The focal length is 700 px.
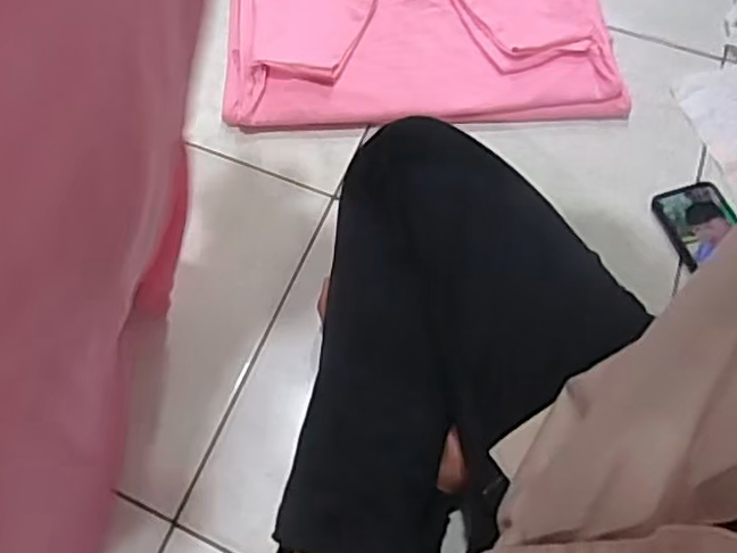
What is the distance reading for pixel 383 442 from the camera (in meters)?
0.631

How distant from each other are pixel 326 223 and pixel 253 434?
0.257 meters

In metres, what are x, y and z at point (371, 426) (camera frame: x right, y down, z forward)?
(0.000, 0.125, 0.635)

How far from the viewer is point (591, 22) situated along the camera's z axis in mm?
922

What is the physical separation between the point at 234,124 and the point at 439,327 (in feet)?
1.433

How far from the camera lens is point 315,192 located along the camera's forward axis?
874mm

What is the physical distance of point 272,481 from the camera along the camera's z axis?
751 mm

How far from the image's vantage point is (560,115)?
92.2 centimetres

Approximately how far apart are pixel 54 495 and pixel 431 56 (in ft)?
2.205

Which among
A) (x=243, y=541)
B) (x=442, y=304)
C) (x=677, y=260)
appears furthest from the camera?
(x=677, y=260)

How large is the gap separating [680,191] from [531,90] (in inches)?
8.44

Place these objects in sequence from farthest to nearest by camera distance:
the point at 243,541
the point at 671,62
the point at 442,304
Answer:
the point at 671,62 → the point at 243,541 → the point at 442,304

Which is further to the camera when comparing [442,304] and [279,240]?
[279,240]

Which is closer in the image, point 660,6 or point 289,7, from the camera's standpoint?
point 289,7

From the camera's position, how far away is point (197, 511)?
734mm

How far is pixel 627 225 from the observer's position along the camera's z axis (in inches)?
33.96

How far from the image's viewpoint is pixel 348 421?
63.7 centimetres

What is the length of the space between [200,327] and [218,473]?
0.512ft

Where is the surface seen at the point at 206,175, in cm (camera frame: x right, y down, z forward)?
(-20.8, -13.0, 87.6)

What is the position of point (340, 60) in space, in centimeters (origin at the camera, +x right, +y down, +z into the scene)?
(-3.7, -28.7, 90.3)

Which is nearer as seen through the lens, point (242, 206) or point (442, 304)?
point (442, 304)

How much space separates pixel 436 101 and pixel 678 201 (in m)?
0.312

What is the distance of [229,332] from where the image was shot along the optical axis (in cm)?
80.4
